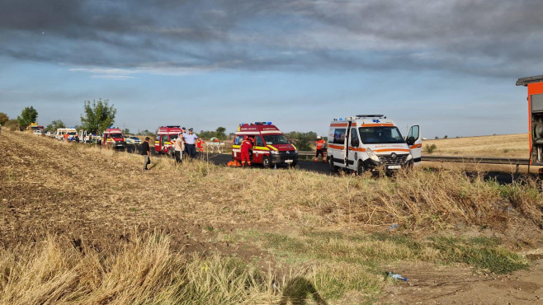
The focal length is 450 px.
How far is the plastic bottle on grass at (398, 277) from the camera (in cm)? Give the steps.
Edge pixels: (388, 274), (407, 279)
Real size: about 28.2 cm
Size in pixels = sqrt((407 - 388)^2 + (279 - 274)^2) = 20 px
Depth = focal length * real size / size in pixels = 450 * 28.2 / 20 = 634.5 cm
